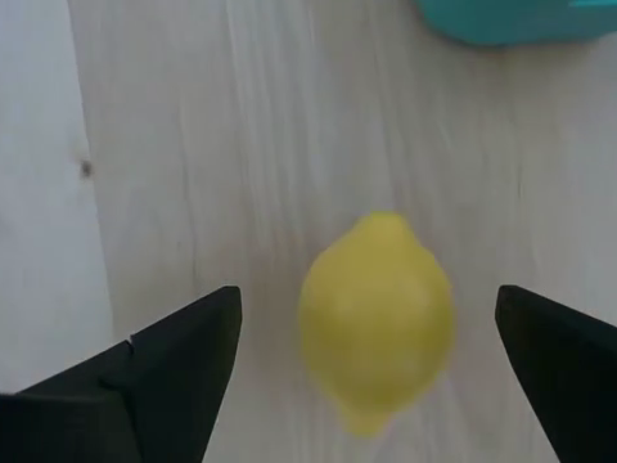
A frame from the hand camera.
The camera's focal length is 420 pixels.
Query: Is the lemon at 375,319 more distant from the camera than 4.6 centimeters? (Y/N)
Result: Y
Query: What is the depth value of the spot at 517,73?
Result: 14.1 centimeters
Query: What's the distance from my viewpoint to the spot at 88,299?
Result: 13.0 centimeters
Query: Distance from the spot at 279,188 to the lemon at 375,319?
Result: 5.7 centimeters
